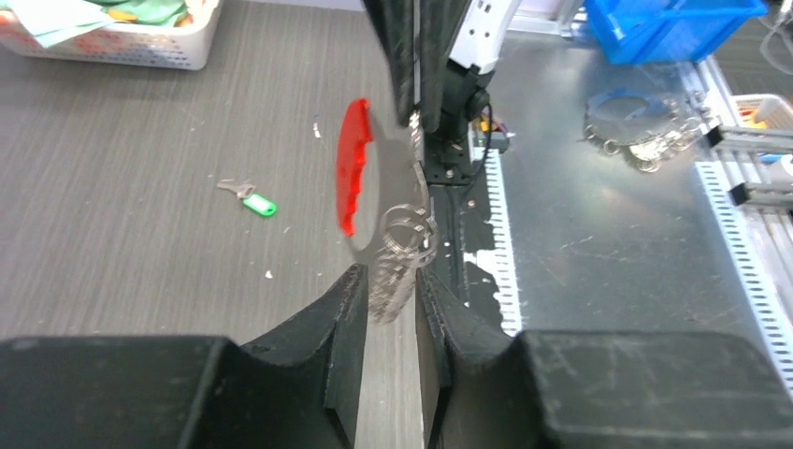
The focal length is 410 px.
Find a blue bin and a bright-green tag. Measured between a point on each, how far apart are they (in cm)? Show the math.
Blue bin: at (645, 30), depth ~ 67.2 cm
Bright-green tag: at (263, 206), depth ~ 53.8 cm
Offset in the image plane ~ 66.9 cm
Depth offset = 67.2 - 53.8 = 13.4 cm
Straight-line distance = sqrt(offset in the image plane**2 + depth offset**2) = sqrt(66.9**2 + 13.4**2) = 68.2 cm
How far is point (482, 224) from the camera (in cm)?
56.6
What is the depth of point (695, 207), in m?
0.619
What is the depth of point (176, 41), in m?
0.560
